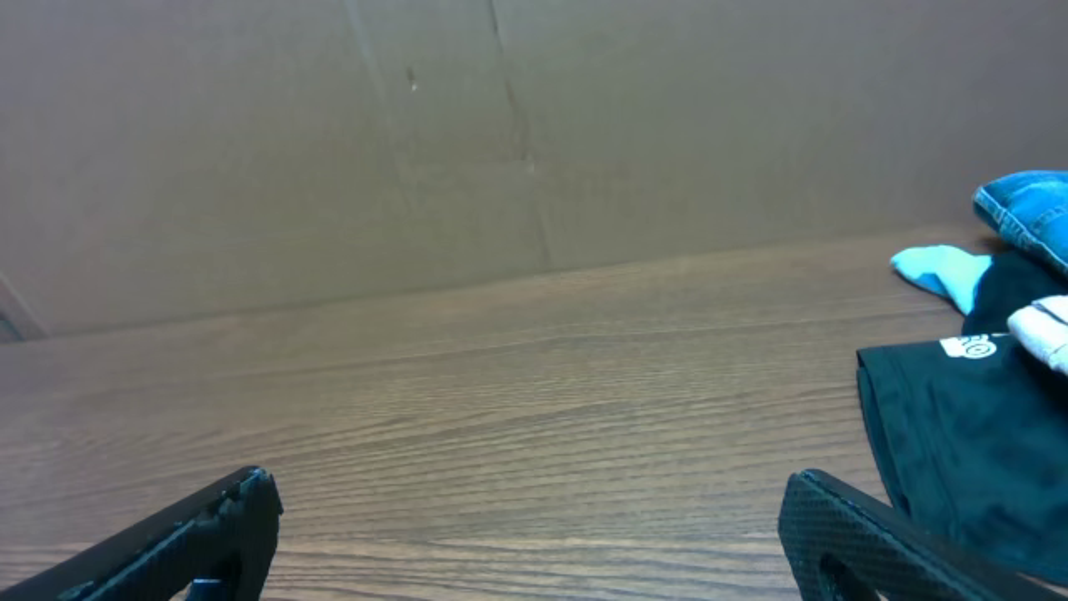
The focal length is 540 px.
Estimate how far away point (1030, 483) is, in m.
0.266
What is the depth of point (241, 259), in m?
0.706
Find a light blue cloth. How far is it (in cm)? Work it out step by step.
Pixel: (940, 267)
Endpoints: (897, 254), (976, 285)
Apparent size = sqrt((976 - 897)**2 + (285 - 254)**2) = 85 px
Actual size ~ 7.1 cm
Distance from the camera = focal length * actual size / apparent size = 540 * 7.1 / 85 = 45.1 cm
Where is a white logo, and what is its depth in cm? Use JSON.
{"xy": [973, 348], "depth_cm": 34.1}
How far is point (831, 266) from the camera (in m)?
0.516
